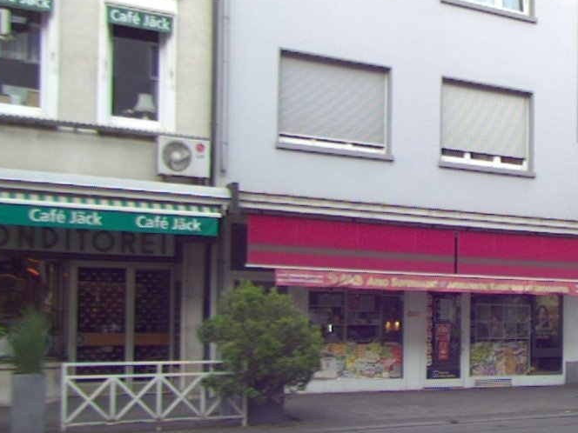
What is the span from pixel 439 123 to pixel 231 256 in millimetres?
5396

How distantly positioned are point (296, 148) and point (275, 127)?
0.56 metres

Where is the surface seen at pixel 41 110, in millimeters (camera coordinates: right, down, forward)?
(-4038, -1653, 15573)

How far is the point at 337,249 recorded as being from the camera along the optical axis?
51.2 ft

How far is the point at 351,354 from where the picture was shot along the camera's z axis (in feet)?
56.0

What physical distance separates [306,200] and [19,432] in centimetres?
610

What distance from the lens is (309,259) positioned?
50.6ft

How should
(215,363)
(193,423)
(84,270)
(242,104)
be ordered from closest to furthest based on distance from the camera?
1. (193,423)
2. (215,363)
3. (242,104)
4. (84,270)

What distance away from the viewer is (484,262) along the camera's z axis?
1664 centimetres

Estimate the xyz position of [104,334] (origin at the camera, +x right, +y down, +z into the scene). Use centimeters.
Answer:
(-331, 211, 1647)

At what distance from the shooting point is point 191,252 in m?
16.2

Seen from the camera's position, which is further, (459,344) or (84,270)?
(84,270)

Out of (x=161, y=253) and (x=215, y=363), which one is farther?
(x=161, y=253)

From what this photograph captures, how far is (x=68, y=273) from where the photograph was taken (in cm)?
1641

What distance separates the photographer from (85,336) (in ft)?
53.6

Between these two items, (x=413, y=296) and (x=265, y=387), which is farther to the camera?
(x=413, y=296)

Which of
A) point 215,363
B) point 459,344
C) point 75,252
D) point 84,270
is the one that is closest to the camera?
point 215,363

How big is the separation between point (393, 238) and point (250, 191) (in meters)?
2.89

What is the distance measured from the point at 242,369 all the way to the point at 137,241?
4.31 m

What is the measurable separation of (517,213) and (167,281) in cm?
693

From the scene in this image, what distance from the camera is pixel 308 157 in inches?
674

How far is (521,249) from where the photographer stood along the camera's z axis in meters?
17.0

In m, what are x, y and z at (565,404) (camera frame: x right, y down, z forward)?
(4.71, 3.09, 13.97)
